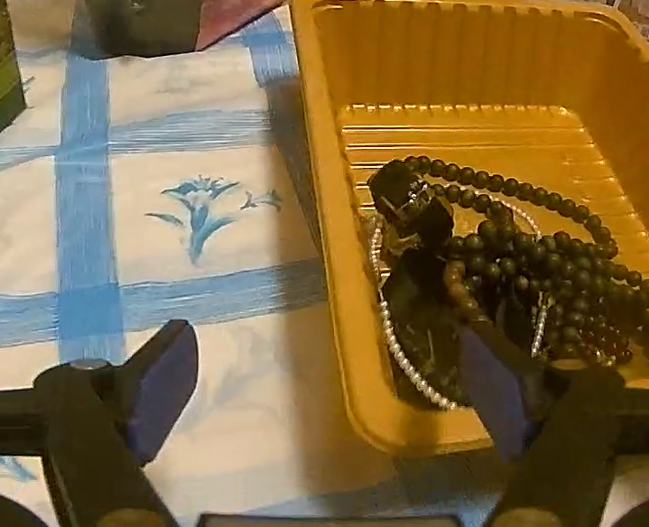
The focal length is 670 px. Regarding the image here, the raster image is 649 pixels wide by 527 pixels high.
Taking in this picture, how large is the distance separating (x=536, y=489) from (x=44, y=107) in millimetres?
354

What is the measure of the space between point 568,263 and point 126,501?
233mm

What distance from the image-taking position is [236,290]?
0.931ft

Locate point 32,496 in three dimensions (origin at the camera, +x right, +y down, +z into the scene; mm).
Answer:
(-101, 84, 210)

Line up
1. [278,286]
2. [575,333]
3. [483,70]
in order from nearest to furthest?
1. [575,333]
2. [278,286]
3. [483,70]

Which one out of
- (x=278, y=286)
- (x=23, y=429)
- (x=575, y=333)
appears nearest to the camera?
(x=23, y=429)

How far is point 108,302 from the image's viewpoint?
10.69 inches

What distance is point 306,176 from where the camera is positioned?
33.4cm

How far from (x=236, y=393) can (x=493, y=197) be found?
167 mm

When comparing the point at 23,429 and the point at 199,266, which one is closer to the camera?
the point at 23,429

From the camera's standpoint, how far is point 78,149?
0.331 m

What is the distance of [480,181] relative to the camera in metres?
0.335

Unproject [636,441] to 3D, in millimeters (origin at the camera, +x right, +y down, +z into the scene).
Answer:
(45, 27, 88)

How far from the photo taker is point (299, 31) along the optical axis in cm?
31.5

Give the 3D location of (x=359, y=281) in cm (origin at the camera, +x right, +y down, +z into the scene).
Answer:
(1.1, 0.6, 21.5)

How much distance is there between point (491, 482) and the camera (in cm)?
23.2

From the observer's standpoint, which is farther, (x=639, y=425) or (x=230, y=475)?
(x=230, y=475)

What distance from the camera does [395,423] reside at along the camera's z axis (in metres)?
0.183

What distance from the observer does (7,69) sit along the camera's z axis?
1.053 ft

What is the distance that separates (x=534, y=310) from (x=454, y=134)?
144 millimetres

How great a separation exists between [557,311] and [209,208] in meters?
0.164

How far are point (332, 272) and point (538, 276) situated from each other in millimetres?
99

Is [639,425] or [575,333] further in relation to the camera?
[575,333]
